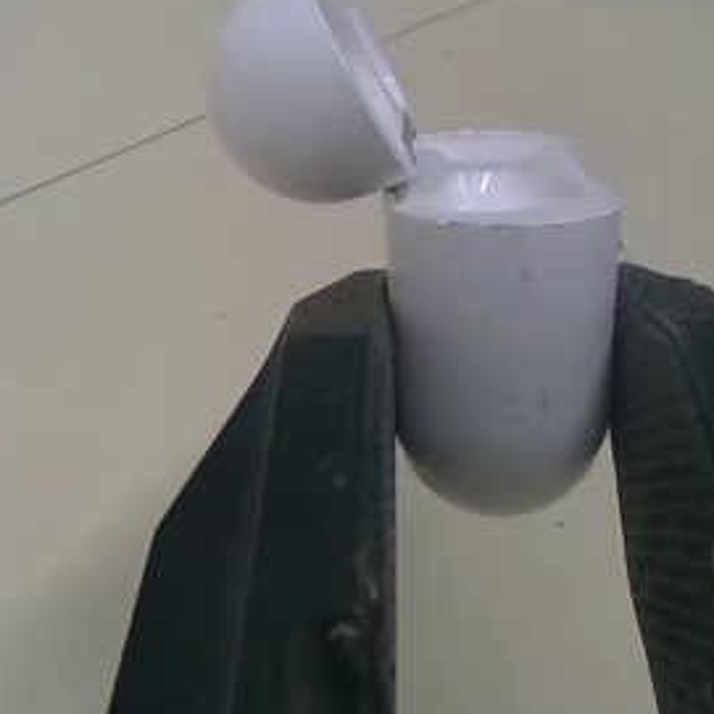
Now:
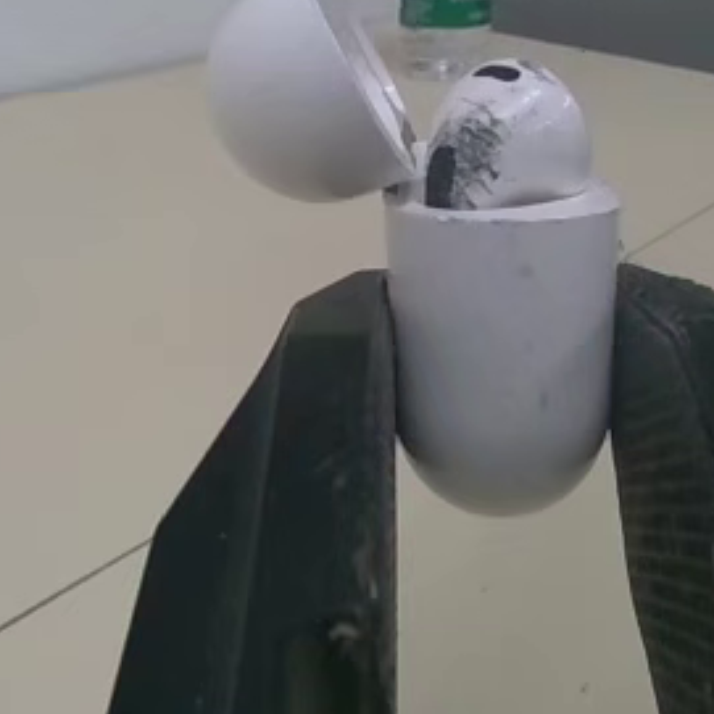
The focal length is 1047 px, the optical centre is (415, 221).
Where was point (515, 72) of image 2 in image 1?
moved
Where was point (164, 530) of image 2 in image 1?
on the gripper
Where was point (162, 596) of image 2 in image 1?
on the gripper
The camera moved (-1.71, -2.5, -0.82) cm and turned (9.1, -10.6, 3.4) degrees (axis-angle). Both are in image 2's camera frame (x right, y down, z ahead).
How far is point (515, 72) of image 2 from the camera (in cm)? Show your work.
Same point in image 1: it moved, so can't triangulate
Estimated depth: about 8.5 cm
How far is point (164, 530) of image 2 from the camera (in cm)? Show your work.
Same point in image 1: it moves with the camera, so can't triangulate
Estimated depth: about 6.6 cm
